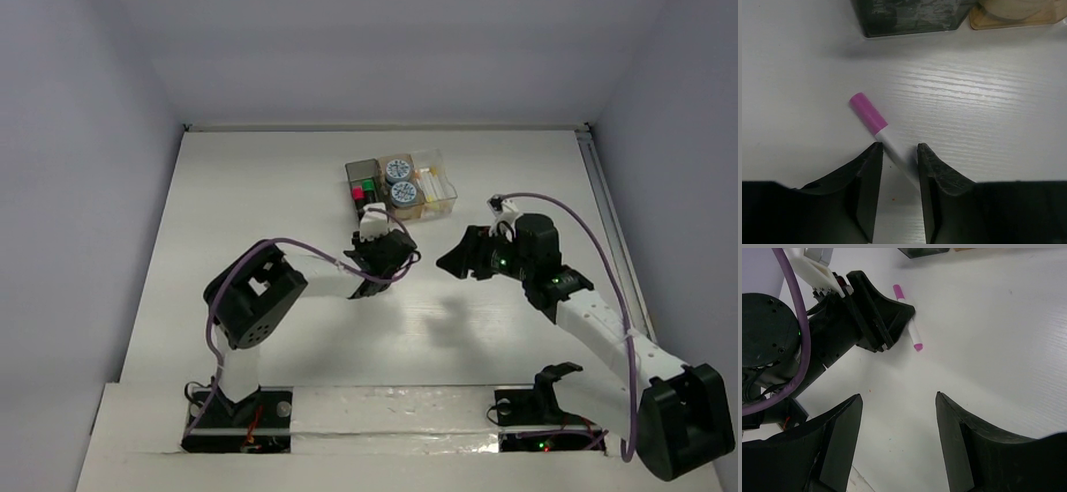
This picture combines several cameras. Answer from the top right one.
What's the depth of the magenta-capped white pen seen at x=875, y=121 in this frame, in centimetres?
Somewhere near 14.7 cm.
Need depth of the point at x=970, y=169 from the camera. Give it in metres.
Somewhere near 0.156 m.
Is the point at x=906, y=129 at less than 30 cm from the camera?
Yes.
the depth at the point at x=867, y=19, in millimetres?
129 mm.
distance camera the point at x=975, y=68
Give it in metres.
The camera is 0.160 m from the point at x=975, y=68.
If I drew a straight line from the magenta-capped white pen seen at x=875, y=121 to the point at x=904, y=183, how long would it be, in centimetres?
About 5.0 cm, straight-line.
